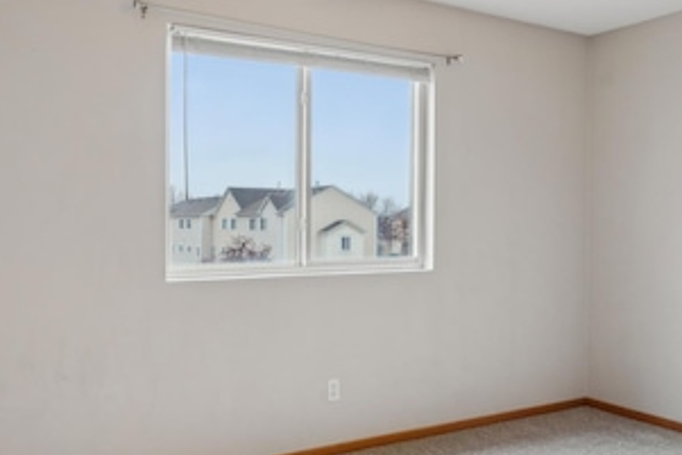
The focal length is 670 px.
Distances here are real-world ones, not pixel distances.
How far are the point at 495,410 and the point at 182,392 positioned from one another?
2.06m

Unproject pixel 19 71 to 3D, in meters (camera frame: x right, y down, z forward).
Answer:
(-1.33, -0.65, 2.75)

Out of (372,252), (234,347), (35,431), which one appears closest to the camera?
(35,431)

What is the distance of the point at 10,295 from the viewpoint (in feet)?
8.95

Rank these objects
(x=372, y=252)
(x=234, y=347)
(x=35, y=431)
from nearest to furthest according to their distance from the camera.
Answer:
(x=35, y=431) < (x=234, y=347) < (x=372, y=252)

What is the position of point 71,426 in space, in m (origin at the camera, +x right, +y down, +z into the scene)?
(-1.16, 0.86, 2.86)

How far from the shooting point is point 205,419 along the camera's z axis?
3187 mm

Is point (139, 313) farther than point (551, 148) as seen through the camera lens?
No

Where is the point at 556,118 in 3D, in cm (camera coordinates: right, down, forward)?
(143, -73, 451)

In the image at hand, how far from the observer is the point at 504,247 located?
13.9ft

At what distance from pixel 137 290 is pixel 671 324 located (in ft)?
10.4

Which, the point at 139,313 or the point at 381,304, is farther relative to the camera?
the point at 381,304

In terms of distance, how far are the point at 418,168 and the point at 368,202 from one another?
0.38 meters

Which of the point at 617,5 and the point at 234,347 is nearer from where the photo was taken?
the point at 234,347

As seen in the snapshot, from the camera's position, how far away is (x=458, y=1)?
3.90m

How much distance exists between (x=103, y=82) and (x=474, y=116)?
221 cm

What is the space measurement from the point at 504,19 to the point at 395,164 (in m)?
1.23

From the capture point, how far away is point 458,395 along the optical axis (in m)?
4.06

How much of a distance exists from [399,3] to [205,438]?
100 inches

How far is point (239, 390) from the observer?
3286 millimetres

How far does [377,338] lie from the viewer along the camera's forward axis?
374 centimetres

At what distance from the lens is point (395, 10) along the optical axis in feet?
12.4

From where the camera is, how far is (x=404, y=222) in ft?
13.0
